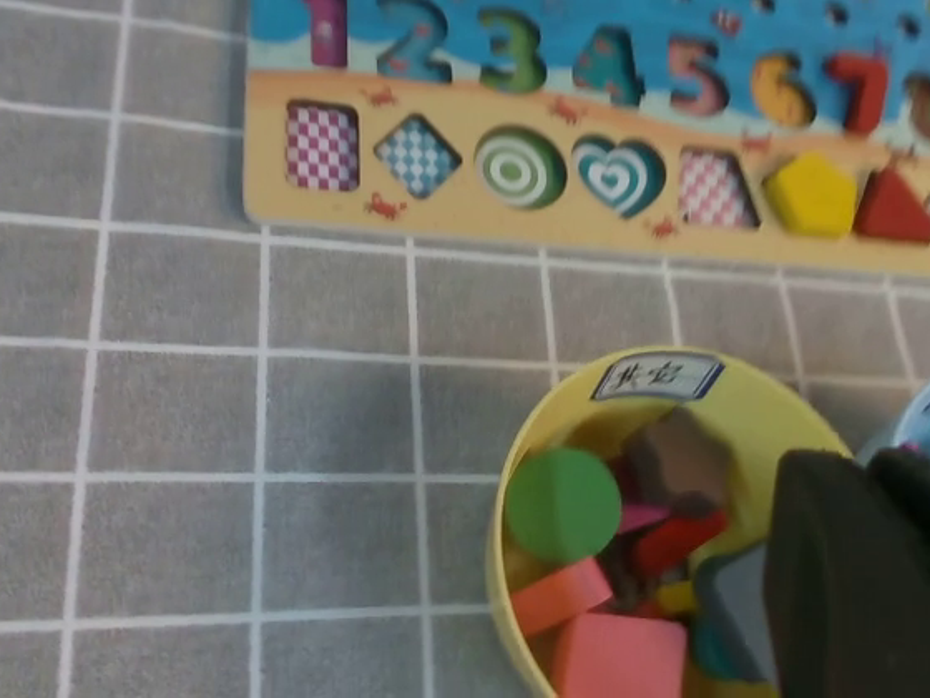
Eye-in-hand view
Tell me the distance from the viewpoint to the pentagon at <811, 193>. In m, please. approximately 0.378 meters
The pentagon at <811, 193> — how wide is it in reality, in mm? approximately 35 millimeters
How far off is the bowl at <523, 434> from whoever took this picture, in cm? approximately 26.3 centimeters
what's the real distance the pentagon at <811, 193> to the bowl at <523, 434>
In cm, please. approximately 17.7 centimeters
